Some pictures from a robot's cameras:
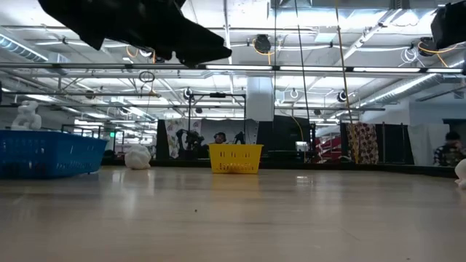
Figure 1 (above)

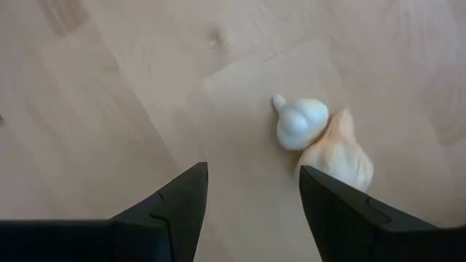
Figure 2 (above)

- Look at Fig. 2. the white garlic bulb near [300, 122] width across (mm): 31
